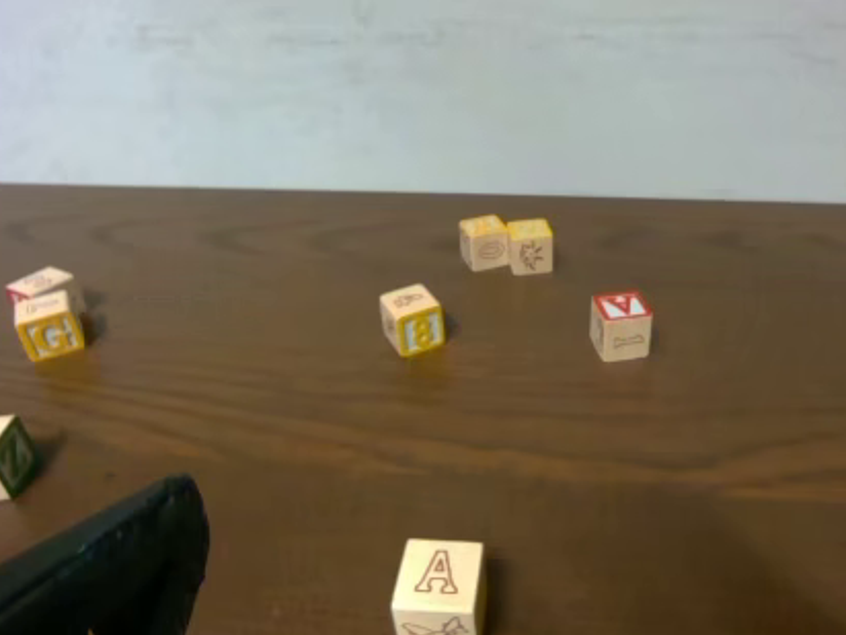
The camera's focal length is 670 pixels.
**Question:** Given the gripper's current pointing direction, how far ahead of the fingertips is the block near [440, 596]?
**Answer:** About 0.096 metres.

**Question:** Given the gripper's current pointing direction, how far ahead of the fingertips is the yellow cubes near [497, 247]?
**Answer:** About 0.381 metres.

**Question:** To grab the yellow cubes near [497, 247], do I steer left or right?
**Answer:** Left.

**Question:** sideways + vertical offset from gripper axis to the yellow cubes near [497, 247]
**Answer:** Left by 0.020 metres, down by 0.106 metres.

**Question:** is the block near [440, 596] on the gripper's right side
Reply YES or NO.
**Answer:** NO.

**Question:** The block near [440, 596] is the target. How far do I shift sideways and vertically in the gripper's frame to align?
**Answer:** Left by 0.029 metres, down by 0.126 metres.

